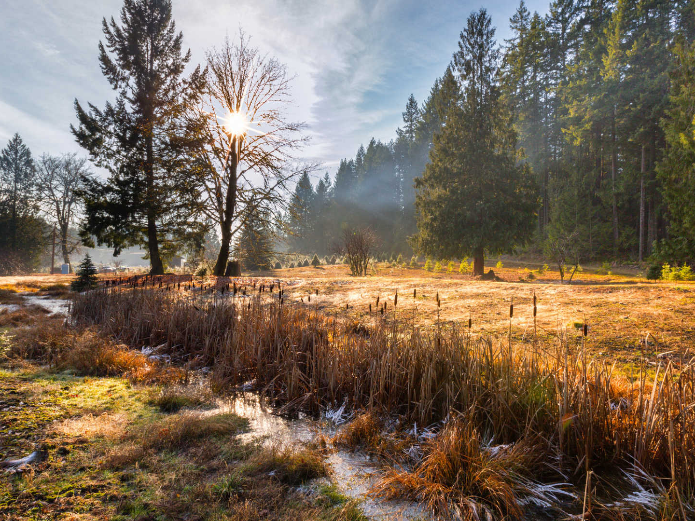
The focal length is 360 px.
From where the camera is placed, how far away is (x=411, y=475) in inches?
92.8

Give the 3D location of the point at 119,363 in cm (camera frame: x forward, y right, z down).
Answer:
(541, -310, 142)

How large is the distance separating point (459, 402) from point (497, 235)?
16744mm

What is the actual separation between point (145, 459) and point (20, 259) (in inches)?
1565

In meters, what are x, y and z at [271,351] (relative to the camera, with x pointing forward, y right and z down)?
(4.84, -0.94, 1.19)

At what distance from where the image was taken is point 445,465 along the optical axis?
230cm

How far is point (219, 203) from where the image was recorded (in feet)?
56.3

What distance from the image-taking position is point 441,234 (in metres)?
19.4

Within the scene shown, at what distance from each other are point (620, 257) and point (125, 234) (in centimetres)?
3315

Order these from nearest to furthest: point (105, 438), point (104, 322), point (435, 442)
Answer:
point (435, 442)
point (105, 438)
point (104, 322)

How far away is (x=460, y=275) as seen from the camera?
823 inches

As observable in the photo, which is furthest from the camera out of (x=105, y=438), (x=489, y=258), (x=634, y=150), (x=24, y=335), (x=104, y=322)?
(x=489, y=258)

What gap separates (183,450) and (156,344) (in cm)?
422

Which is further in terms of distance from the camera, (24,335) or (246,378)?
(24,335)

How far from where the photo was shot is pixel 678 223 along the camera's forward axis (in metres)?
14.4

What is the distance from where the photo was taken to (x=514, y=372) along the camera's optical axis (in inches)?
119

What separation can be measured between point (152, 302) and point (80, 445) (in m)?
5.19

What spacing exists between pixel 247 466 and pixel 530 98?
4467cm

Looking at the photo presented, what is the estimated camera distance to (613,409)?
2.60 m

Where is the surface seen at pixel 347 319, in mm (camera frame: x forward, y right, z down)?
(5991, 49, 970)

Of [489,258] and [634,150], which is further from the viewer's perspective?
[489,258]

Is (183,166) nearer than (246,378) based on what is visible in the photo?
No

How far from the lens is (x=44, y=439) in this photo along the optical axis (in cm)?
310
